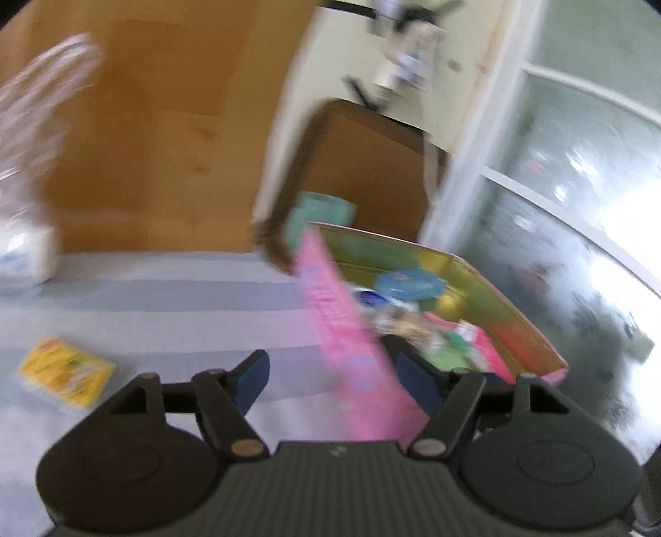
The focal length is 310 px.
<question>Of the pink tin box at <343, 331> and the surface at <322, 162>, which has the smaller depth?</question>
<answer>The pink tin box at <343, 331>, it seems.</answer>
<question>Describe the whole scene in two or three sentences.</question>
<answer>A black two-fingered gripper reaches over a surface covered with a grey and white striped cloth. An open pink container with a gold-coloured inside holds assorted small items, and a small yellow packet lies off to the left. Behind them are brown cardboard, a brown tray leaning upright, a pale green cup and a white-framed window or door with glass panes.</answer>
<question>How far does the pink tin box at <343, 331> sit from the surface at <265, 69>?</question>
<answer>Roughly 361 millimeters in a straight line.</answer>
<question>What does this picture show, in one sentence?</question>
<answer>A robot gripper's view of a striped cloth surface with an open container full of small items, a yellow packet and some household things behind them.</answer>
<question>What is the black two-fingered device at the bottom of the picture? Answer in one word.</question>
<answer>Gripper</answer>
